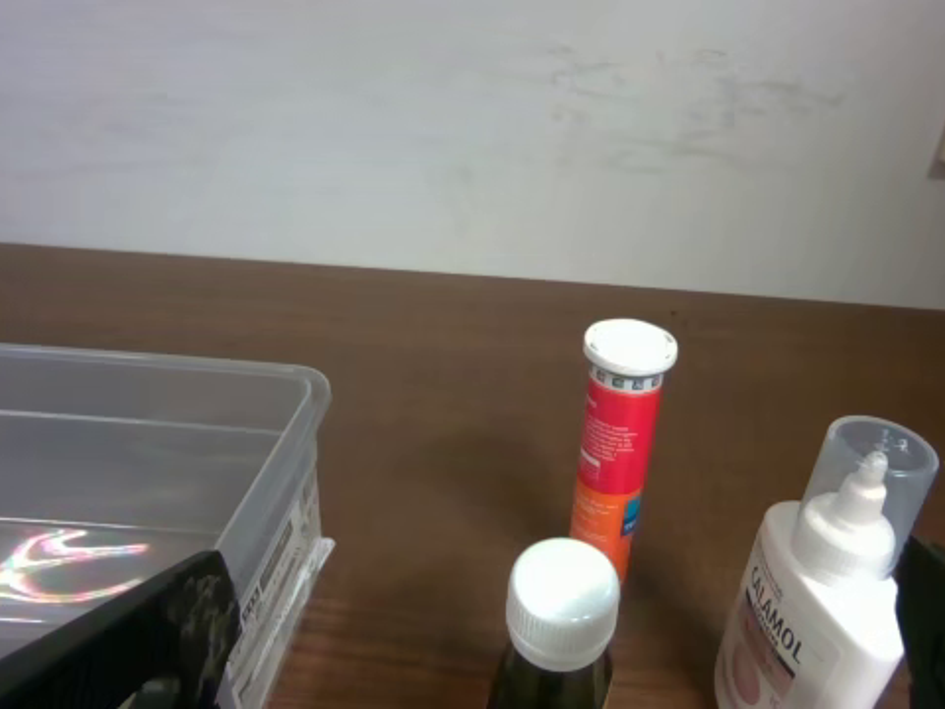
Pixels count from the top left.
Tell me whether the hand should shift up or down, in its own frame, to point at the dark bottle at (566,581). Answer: down
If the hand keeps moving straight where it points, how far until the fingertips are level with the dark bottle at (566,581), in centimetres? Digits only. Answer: 5.3
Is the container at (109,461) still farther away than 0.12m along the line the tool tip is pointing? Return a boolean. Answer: true
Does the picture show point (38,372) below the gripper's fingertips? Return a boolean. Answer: false
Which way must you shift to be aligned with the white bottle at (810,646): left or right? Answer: right
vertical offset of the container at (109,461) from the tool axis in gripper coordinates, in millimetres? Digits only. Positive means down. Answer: 96
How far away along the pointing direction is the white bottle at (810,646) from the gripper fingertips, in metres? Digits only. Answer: 0.065
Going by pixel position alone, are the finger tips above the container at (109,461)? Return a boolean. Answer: false
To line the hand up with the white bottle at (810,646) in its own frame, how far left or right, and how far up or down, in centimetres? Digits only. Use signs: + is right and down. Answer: [8.0, 8.7]
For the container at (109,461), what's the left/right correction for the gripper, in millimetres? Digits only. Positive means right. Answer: -199
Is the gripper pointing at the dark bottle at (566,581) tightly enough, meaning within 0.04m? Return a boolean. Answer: false
